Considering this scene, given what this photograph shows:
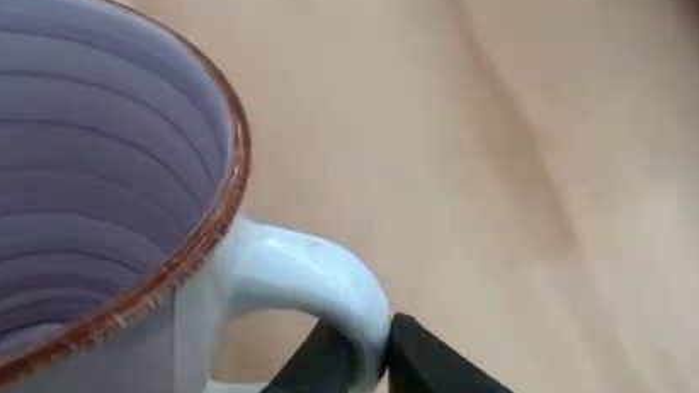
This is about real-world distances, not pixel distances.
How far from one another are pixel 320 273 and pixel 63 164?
6.5 cm

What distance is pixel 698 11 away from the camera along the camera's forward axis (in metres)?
0.281

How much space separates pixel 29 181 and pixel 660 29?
0.895 feet

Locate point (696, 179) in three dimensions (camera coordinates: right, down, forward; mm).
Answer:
(146, -7, 241)

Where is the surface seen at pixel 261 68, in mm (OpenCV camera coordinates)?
(-33, -47, 206)

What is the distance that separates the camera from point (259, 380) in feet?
0.538

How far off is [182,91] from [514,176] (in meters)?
0.151

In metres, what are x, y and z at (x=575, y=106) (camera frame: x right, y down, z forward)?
(0.094, -0.037, 0.239)

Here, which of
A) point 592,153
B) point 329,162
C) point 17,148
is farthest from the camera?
point 592,153

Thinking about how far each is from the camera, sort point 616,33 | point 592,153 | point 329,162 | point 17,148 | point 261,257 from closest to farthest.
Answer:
point 261,257
point 17,148
point 329,162
point 592,153
point 616,33

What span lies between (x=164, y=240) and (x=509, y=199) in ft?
0.455

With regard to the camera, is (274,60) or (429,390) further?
(274,60)

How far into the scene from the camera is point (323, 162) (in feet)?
0.650

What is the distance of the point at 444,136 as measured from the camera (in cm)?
21.6

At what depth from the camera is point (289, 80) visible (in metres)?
0.208

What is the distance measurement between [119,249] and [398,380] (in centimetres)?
7.2

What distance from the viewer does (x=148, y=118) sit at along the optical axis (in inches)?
4.17

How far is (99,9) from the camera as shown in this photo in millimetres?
99

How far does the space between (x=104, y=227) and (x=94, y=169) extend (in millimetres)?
15

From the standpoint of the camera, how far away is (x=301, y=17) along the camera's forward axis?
8.65 inches

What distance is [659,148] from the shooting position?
0.242 metres

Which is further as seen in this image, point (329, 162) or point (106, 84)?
point (329, 162)

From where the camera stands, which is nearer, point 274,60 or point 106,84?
point 106,84
